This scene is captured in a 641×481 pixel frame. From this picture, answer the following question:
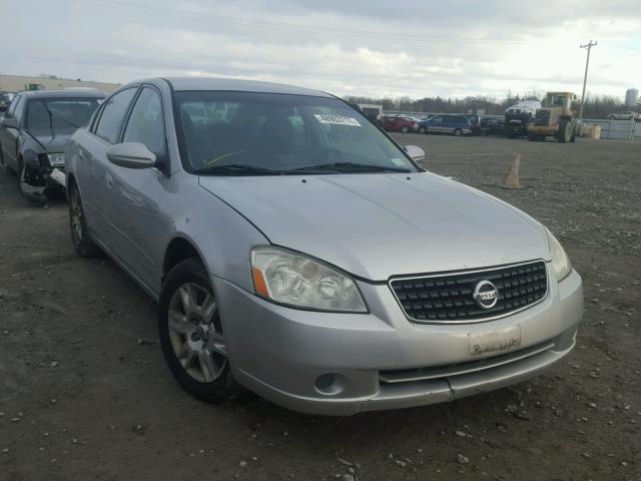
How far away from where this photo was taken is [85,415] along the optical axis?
290cm

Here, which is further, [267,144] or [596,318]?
[596,318]

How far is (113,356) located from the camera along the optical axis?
359 cm

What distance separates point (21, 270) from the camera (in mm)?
5270

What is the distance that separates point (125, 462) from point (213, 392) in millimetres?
521

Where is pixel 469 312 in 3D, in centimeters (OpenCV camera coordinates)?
(63, 30, 254)

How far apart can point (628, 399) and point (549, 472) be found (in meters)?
0.96

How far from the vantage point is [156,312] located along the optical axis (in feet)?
14.1

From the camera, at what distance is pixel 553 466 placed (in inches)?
103

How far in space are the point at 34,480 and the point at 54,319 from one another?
1.92m

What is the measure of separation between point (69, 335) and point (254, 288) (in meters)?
1.97

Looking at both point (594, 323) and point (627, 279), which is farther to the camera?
point (627, 279)

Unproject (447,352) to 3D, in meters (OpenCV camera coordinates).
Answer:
(0.51, 0.45, 2.44)

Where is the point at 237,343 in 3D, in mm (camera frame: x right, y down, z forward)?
(-355, 441, 2582)

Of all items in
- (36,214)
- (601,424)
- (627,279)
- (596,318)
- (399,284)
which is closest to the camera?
(399,284)

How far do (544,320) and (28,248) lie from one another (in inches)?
204

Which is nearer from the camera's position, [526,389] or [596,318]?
[526,389]

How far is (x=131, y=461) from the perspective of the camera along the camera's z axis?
2539mm

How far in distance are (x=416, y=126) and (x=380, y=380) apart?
46.6 meters

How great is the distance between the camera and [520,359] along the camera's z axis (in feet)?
8.94

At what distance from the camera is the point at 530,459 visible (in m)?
2.65

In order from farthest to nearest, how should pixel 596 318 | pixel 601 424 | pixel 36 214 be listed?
pixel 36 214, pixel 596 318, pixel 601 424

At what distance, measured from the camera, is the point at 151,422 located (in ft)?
9.37
